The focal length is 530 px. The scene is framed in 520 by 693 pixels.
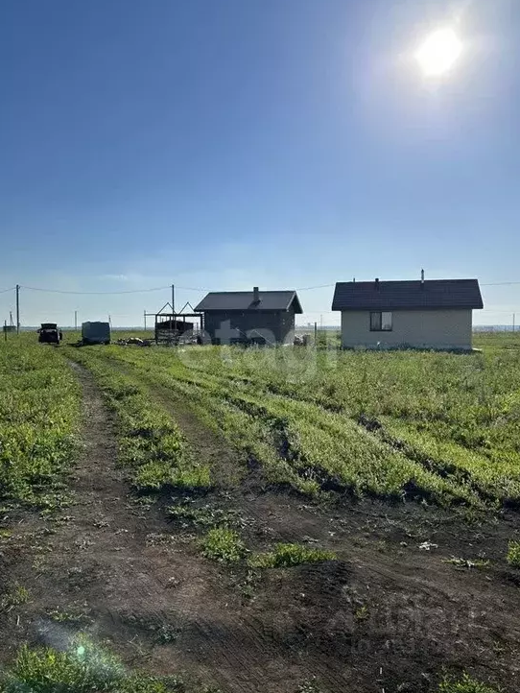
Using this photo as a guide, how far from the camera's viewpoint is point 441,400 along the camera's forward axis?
11244 mm

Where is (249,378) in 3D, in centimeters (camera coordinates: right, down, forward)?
(-29, 93, 1512)

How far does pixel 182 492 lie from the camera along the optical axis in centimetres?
630

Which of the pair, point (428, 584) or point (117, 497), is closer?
point (428, 584)

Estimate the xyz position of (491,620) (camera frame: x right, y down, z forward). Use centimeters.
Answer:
(158, 187, 360)

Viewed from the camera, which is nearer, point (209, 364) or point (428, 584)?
point (428, 584)

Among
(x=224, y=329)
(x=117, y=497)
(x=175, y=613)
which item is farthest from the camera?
(x=224, y=329)

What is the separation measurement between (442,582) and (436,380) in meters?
10.7

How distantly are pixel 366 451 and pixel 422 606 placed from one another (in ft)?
12.7

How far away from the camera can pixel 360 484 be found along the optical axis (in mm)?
6382

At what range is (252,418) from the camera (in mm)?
10002

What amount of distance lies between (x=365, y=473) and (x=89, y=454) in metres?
4.03

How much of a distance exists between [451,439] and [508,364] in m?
12.2

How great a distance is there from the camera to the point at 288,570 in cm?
439

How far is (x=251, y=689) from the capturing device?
3.03 m

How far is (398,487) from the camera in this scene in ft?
20.5

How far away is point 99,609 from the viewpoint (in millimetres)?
3809

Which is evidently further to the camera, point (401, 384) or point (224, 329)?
point (224, 329)

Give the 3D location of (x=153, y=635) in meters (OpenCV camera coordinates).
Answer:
(-0.71, 1.93, 3.52)

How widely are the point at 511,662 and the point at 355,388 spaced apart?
9829mm

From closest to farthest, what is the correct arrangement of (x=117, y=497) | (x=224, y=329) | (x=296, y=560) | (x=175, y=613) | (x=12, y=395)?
(x=175, y=613), (x=296, y=560), (x=117, y=497), (x=12, y=395), (x=224, y=329)

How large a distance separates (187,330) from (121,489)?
32.5 metres

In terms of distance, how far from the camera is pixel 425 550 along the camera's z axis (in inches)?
189
